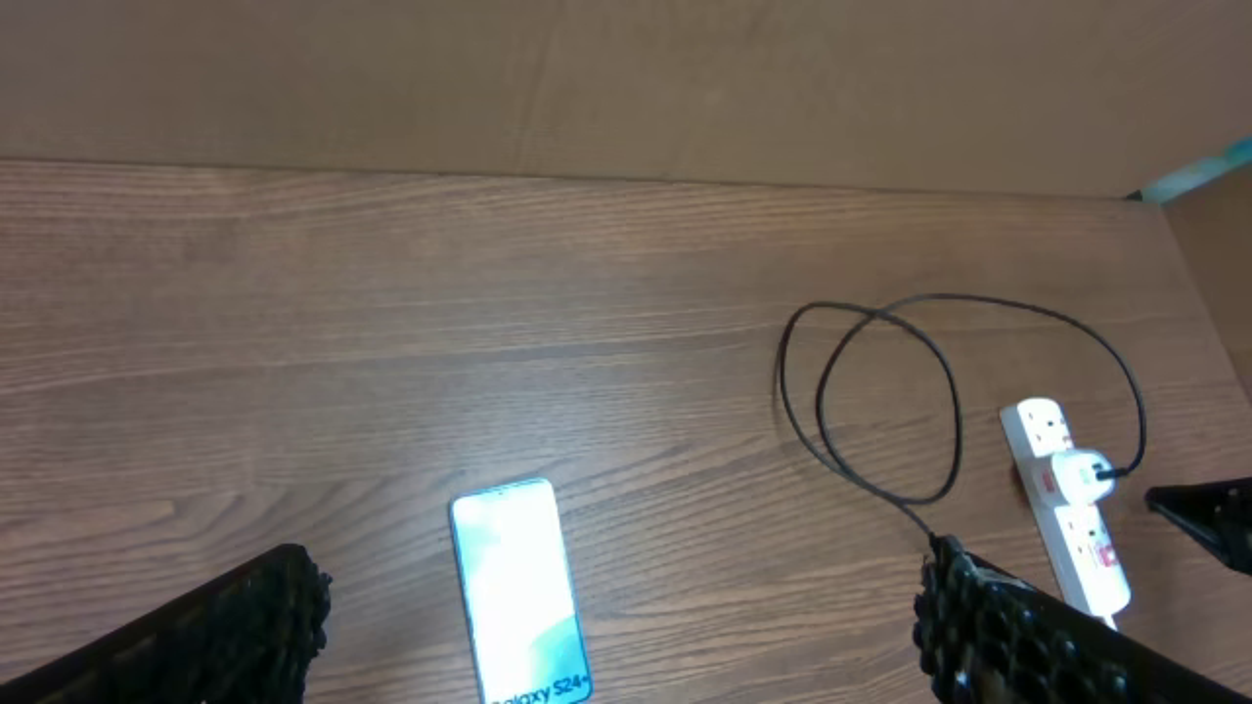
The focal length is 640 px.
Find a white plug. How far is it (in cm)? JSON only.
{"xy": [1059, 468], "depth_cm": 59.1}
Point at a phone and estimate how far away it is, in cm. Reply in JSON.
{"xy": [533, 663], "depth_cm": 44.0}
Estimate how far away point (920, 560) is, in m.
0.57
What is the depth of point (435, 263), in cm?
52.2
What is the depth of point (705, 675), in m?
0.48
